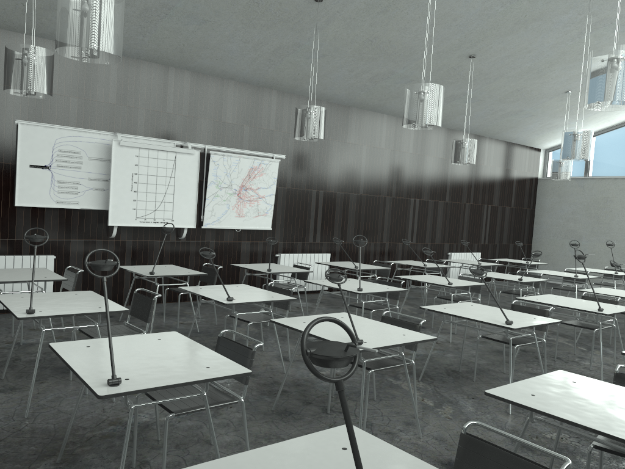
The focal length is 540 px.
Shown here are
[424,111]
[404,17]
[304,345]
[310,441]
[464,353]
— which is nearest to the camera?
[304,345]

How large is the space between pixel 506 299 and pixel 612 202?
423 centimetres

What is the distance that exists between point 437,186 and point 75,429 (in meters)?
8.94

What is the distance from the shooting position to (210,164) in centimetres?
766

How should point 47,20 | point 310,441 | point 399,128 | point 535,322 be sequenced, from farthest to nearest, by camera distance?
point 399,128 > point 47,20 > point 535,322 > point 310,441

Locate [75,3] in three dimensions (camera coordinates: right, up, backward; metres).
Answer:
(-1.32, 1.28, -3.01)

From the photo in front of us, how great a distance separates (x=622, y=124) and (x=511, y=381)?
9.98m

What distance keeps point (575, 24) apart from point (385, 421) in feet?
21.5

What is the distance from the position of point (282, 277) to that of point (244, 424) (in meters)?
5.84

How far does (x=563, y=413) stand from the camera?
7.28 ft

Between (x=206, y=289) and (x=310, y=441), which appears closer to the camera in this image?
(x=310, y=441)

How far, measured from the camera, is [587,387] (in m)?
2.59

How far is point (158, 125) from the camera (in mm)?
7324

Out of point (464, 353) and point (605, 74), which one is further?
point (464, 353)

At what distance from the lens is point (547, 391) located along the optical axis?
2.50m

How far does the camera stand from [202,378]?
239 centimetres

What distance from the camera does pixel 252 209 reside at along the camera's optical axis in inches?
323

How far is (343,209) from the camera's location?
31.1ft

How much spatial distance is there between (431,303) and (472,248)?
3.49 metres

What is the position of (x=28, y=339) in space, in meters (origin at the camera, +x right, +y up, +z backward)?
(-2.78, -1.03, -5.31)

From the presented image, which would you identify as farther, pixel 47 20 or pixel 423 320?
pixel 47 20

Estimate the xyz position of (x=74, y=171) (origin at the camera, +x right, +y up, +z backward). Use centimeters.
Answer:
(-292, 77, -665)

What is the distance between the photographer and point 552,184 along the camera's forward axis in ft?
43.0
